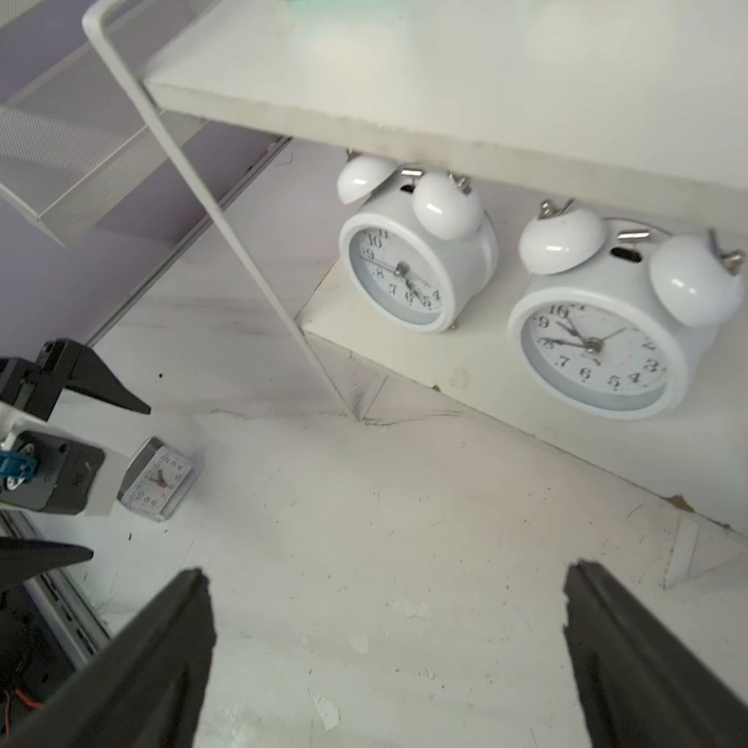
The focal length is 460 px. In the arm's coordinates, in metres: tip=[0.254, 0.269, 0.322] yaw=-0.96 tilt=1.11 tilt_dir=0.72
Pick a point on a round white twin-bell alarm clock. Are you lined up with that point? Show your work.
Round white twin-bell alarm clock: pixel (633, 294)
Spot straight below the gripper: (481, 667)
Offset right in the image ≈ 0.087 m
Offset up in the image ≈ 0.104 m
Image right, in the arm's axes = (cos(yaw), sin(yaw)) = (cos(-0.96), sin(-0.96)) = (0.574, -0.819)
Image up, in the arm's axes = (-sin(yaw), cos(yaw)) = (0.819, 0.574)
Move = offset right × image right + offset up × image up = 0.087 × (0.574, -0.819) + 0.104 × (0.819, 0.574) = (0.135, -0.012) m
New position = tip + move = (0.254, 0.269) + (0.135, -0.012) = (0.389, 0.257) m
Distance to move = √(0.135² + (-0.012)²) = 0.136 m
Lined up (within 0.02 m)? 0.136 ≥ 0.02, so no
